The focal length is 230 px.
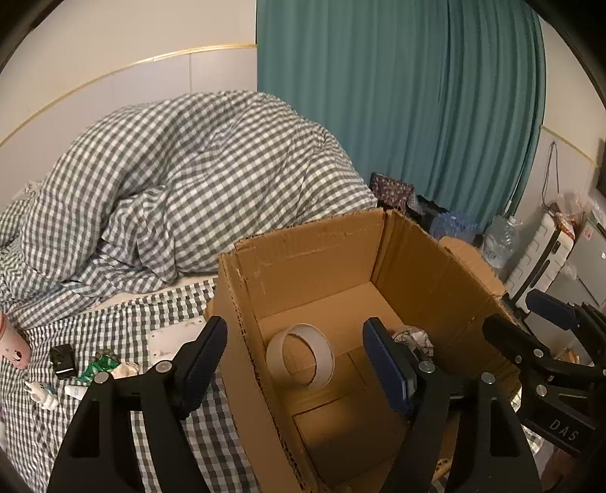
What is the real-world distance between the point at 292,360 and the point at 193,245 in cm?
23.2

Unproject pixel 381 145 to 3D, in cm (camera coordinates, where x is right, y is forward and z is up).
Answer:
(68.2, 157.2, 88.5)

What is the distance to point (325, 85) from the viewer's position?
1.098 m

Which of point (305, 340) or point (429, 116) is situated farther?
point (429, 116)

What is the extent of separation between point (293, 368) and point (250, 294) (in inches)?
4.57

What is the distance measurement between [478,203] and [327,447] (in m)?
2.108

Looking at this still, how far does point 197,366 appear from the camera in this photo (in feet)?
0.255

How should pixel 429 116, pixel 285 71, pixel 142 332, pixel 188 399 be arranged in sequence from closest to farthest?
pixel 188 399
pixel 142 332
pixel 285 71
pixel 429 116

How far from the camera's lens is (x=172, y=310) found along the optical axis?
368 millimetres

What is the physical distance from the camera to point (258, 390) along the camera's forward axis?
0.145 meters

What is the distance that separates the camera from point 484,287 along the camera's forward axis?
189 millimetres

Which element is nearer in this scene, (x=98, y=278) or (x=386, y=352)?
(x=386, y=352)

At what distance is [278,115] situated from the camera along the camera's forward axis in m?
0.421

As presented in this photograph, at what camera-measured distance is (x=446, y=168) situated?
1661 millimetres

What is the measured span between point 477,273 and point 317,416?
25.3 centimetres

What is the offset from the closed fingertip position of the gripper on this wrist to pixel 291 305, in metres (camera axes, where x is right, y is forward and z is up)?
(-0.004, 0.226, -0.035)

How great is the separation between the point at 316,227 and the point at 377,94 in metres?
1.571

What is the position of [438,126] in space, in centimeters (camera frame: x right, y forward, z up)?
(128.2, 152.9, 117.8)

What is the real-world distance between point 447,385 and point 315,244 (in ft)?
0.809

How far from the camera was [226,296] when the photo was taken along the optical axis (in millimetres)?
221

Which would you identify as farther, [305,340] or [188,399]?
[305,340]

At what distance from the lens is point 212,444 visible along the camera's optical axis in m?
0.210

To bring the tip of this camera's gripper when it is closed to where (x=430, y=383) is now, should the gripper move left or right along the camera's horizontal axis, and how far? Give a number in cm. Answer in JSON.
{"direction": "right", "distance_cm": 5.1}

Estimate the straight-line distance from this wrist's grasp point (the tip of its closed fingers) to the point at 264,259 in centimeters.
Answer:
16.2

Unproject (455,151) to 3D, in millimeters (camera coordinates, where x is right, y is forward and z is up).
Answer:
(1401, 1507, 935)

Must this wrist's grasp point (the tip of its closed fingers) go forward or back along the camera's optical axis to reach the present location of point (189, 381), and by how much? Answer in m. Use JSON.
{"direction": "back", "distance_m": 0.061}

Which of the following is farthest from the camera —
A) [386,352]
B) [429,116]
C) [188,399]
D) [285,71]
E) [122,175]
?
[429,116]
